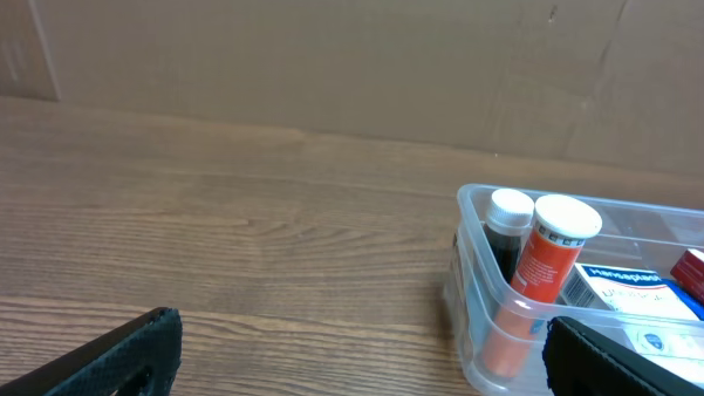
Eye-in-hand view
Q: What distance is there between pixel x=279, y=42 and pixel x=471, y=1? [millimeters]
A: 279 mm or so.
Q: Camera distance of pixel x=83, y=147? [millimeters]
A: Pixel x=83, y=147 sits about 487 mm away.
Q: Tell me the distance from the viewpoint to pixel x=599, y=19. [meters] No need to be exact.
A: Roughly 0.53 m from the viewpoint.
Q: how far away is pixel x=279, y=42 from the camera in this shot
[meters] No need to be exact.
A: It's about 0.55 m away.
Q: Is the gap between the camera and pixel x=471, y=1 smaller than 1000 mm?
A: yes
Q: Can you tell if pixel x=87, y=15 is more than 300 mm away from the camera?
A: yes
